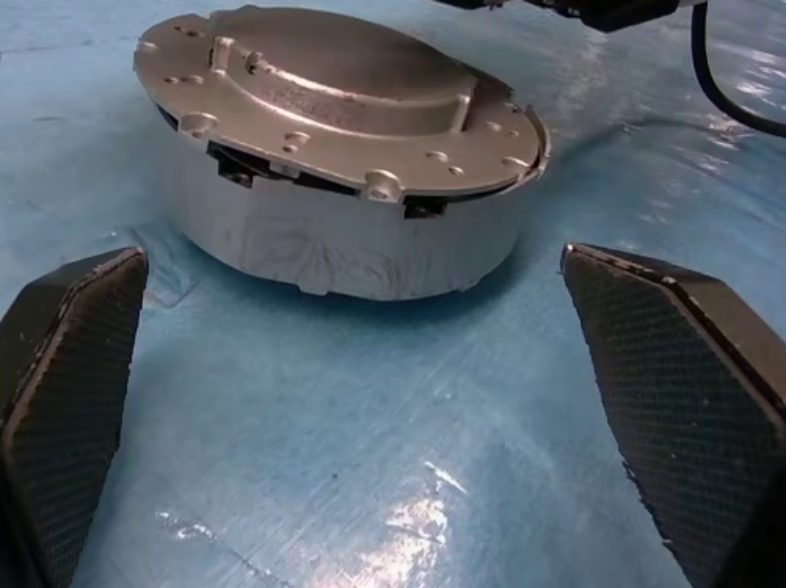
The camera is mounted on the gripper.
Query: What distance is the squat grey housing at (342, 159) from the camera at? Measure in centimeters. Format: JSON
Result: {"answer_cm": 11.2}
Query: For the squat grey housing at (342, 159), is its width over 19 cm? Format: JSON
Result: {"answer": false}
